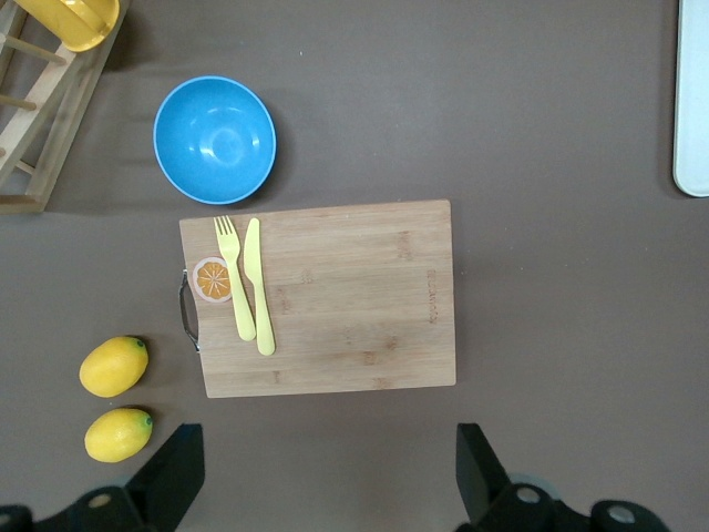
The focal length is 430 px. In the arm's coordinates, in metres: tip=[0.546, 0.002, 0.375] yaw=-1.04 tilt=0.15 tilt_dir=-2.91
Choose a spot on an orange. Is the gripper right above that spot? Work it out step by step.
Orange: pixel (211, 274)
Where the gripper would land: (362, 253)
Gap right in the picture: about -0.187 m
Gap up in the picture: about -0.024 m
Picture right, in the arm's axes = (cos(yaw), sin(yaw)) = (cos(-1.04), sin(-1.04)) = (0.506, -0.862)
Picture up, in the arm's axes = (-sin(yaw), cos(yaw)) = (0.862, 0.506)
Move = gap right * picture right + gap up * picture up = -0.187 * (0.506, -0.862) + (-0.024) * (0.862, 0.506) = (-0.115, 0.149) m
Goal = tip + move = (0.546, 0.002) + (-0.115, 0.149) = (0.431, 0.151) m
Distance to move = sqrt((-0.115)^2 + 0.149^2) = 0.188 m
Lined up (within 0.02 m)? 0.188 >= 0.02, so no
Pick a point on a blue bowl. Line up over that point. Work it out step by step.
Blue bowl: pixel (213, 132)
Where the gripper would land: (362, 253)
Gap right in the picture: about -0.172 m
Gap up in the picture: about 0.144 m
Picture right, in the arm's axes = (cos(yaw), sin(yaw)) = (cos(-1.04), sin(-1.04)) = (0.506, -0.862)
Picture up, in the arm's axes = (-sin(yaw), cos(yaw)) = (0.862, 0.506)
Move = gap right * picture right + gap up * picture up = -0.172 * (0.506, -0.862) + 0.144 * (0.862, 0.506) = (0.037, 0.221) m
Goal = tip + move = (0.546, 0.002) + (0.037, 0.221) = (0.583, 0.223) m
Distance to move = sqrt(0.037^2 + 0.221^2) = 0.224 m
Lined up before moving (within 0.02 m)? 0.224 >= 0.02, so no
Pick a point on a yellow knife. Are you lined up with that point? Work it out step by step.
Yellow knife: pixel (252, 244)
Where the gripper would land: (362, 253)
Gap right in the picture: about -0.134 m
Gap up in the picture: about 0.013 m
Picture right, in the arm's axes = (cos(yaw), sin(yaw)) = (cos(-1.04), sin(-1.04)) = (0.506, -0.862)
Picture up, in the arm's axes = (-sin(yaw), cos(yaw)) = (0.862, 0.506)
Move = gap right * picture right + gap up * picture up = -0.134 * (0.506, -0.862) + 0.013 * (0.862, 0.506) = (-0.057, 0.122) m
Goal = tip + move = (0.546, 0.002) + (-0.057, 0.122) = (0.489, 0.124) m
Distance to move = sqrt((-0.057)^2 + 0.122^2) = 0.135 m
Lined up (within 0.02 m)? 0.135 >= 0.02, so no
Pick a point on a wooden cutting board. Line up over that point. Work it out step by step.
Wooden cutting board: pixel (358, 277)
Where the gripper would land: (362, 253)
Gap right in the picture: about -0.005 m
Gap up in the picture: about -0.031 m
Picture right, in the arm's axes = (cos(yaw), sin(yaw)) = (cos(-1.04), sin(-1.04)) = (0.506, -0.862)
Picture up, in the arm's axes = (-sin(yaw), cos(yaw)) = (0.862, 0.506)
Move = gap right * picture right + gap up * picture up = -0.005 * (0.506, -0.862) + (-0.031) * (0.862, 0.506) = (-0.029, -0.011) m
Goal = tip + move = (0.546, 0.002) + (-0.029, -0.011) = (0.517, -0.009) m
Distance to move = sqrt((-0.029)^2 + (-0.011)^2) = 0.031 m
Lined up before moving (within 0.02 m)? 0.031 >= 0.02, so no
